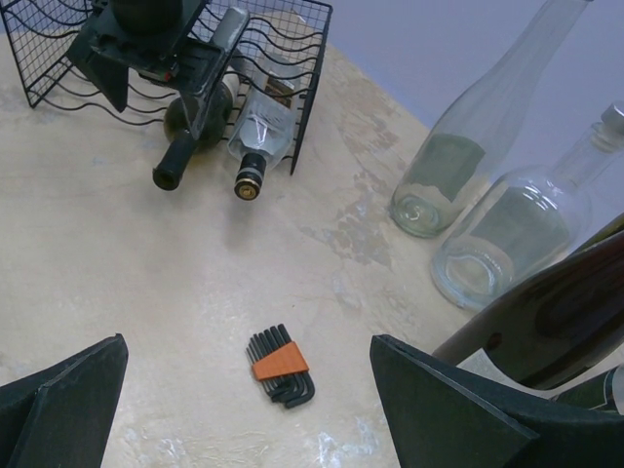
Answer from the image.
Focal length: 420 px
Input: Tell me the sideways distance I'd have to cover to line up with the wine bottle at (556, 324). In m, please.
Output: That's 0.208 metres to the right.
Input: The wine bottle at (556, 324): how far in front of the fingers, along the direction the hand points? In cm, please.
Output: It's 8.5 centimetres.
